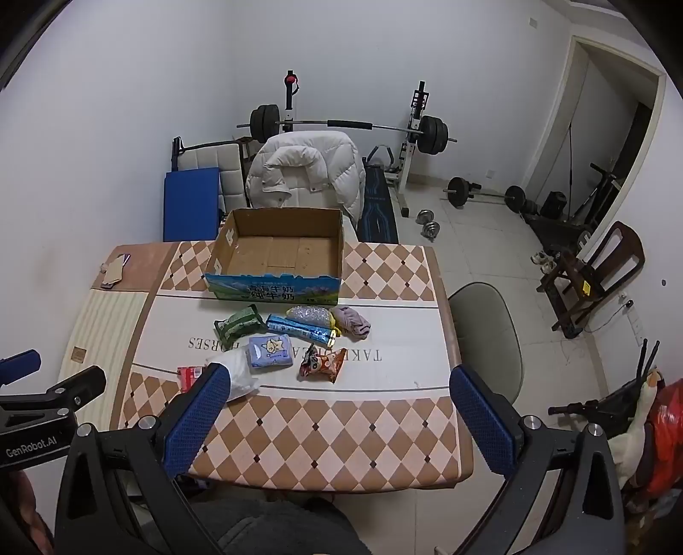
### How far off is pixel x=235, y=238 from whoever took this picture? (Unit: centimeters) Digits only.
75.5

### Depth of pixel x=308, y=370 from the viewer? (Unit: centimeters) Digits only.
53.5

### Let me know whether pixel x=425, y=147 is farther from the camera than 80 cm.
yes

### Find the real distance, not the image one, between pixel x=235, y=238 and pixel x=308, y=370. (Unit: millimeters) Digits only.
467

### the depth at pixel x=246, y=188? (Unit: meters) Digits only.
1.217

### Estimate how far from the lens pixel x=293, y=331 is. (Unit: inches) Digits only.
23.7

